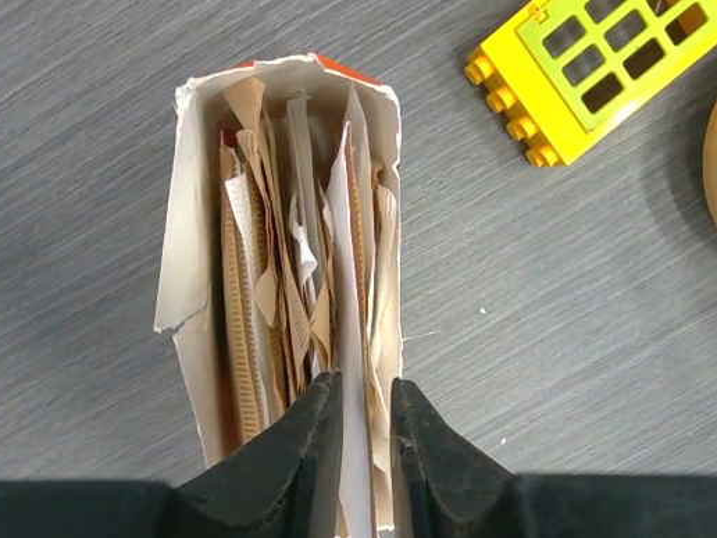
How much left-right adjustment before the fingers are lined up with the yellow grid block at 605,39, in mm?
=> 99 mm to the right
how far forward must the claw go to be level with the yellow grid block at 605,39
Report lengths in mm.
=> 165 mm
